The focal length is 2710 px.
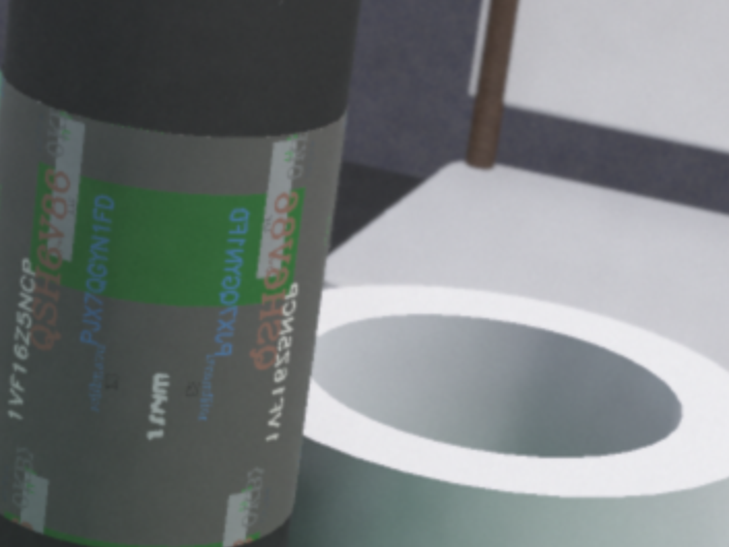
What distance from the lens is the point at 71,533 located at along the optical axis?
46.5cm

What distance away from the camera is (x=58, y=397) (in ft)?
1.50

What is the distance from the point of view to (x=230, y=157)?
1.457 ft

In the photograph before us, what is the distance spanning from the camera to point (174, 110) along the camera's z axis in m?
0.44

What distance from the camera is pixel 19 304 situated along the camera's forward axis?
45.9 centimetres

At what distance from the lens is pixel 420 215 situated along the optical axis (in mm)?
2360

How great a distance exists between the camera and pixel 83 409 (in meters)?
0.46

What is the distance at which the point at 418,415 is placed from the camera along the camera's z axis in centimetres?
58.5

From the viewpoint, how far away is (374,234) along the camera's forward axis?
2293mm
